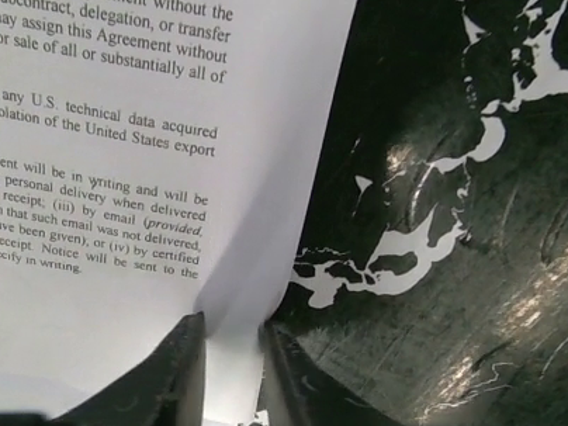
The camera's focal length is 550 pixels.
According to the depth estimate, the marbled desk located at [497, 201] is 13.2 centimetres from the camera.
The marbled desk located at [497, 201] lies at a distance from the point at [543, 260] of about 2.0 centimetres.
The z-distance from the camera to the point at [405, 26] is 11.8 centimetres.
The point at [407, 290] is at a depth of 14.2 centimetres.
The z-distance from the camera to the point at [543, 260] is 13.7 centimetres.
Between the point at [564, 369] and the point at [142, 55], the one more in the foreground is the point at [142, 55].
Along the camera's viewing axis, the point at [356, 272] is 14.1 centimetres out.
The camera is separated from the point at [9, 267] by 14.3 centimetres.
